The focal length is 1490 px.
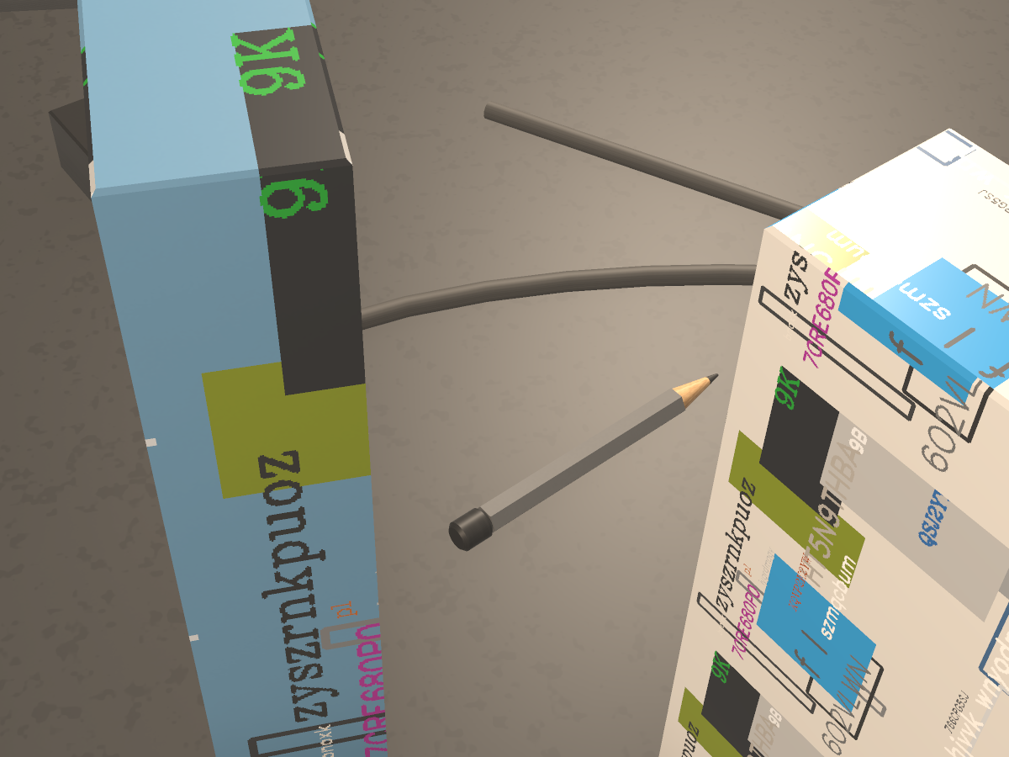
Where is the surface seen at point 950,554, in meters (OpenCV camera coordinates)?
(0.065, 0.026, 0.218)

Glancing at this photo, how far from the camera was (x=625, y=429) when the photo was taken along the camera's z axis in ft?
1.32

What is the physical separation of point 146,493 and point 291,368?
165mm

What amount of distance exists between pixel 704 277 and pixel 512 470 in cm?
9.4

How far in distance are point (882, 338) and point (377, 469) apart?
212 millimetres

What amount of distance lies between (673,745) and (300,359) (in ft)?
0.44

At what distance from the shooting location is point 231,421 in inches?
9.77

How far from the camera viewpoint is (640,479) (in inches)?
15.78

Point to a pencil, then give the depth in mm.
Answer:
[573,465], 393 mm

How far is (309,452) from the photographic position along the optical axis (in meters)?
0.26

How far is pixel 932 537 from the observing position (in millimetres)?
220

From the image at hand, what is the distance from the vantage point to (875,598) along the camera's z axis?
23.8 centimetres

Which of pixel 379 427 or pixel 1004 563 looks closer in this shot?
pixel 1004 563

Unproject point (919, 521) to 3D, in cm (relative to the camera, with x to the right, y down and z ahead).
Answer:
(6.1, 2.1, 22.1)

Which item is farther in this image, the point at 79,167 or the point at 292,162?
the point at 79,167

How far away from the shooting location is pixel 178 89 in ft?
0.74

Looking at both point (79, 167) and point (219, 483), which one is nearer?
point (219, 483)

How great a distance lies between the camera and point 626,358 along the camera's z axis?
43.2cm
